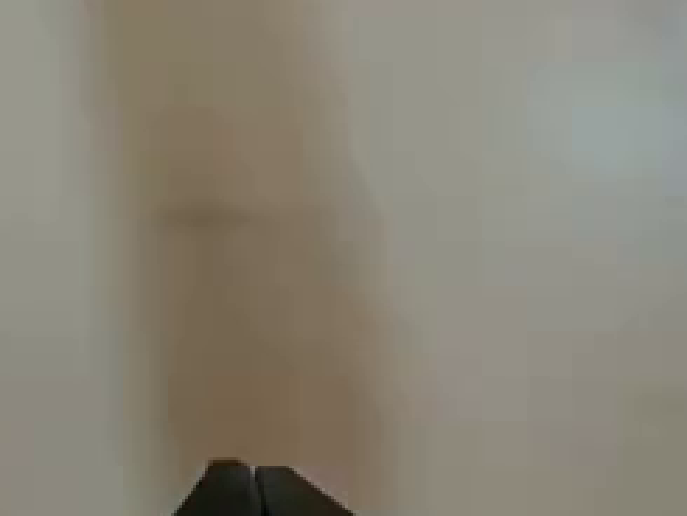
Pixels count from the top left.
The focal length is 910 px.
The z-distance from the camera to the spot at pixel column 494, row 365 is 15.3 centimetres.
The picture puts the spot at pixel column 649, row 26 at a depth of 15.4 centimetres.
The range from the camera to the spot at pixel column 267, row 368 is 15.2 centimetres.
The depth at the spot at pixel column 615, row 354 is 15.3 centimetres.
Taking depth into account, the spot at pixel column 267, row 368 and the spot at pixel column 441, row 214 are 3.7 centimetres apart.
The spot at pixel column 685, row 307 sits 15.3 centimetres from the camera.
